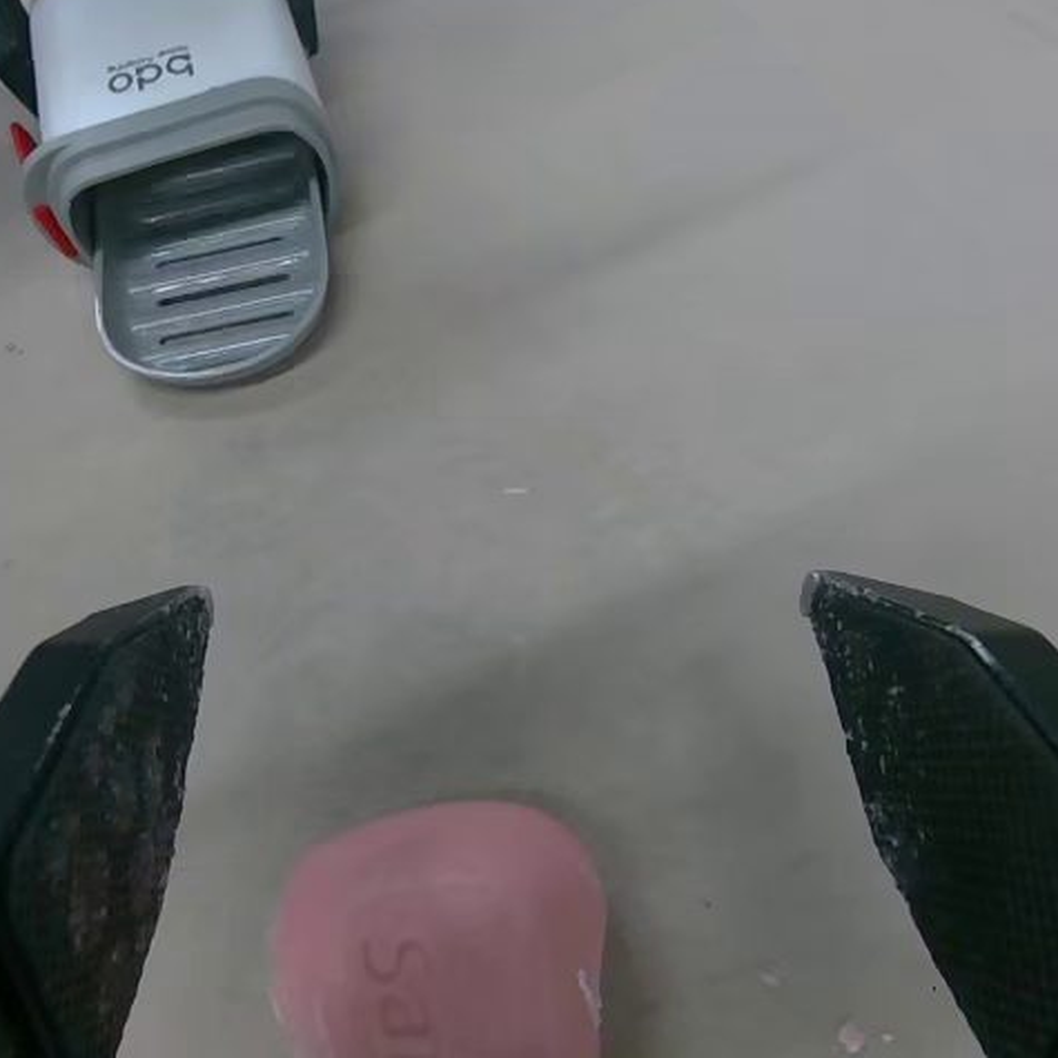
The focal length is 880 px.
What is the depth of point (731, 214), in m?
0.203
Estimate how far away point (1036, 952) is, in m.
0.064
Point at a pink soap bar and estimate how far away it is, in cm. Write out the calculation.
Location: (437, 925)
Edge pixels: (275, 929), (604, 929)
Apparent span = 604 − 275 = 329 px
Real span ≈ 4.3 cm
Depth = focal length × real span ÷ apparent span = 880 × 4.3 ÷ 329 = 11.5 cm
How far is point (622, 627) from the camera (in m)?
0.151
